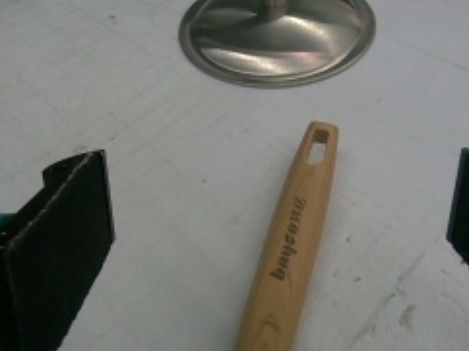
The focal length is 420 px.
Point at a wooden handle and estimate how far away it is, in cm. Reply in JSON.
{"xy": [295, 233], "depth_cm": 18.2}
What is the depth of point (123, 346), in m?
0.179
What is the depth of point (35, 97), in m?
0.292
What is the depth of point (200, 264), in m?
0.200
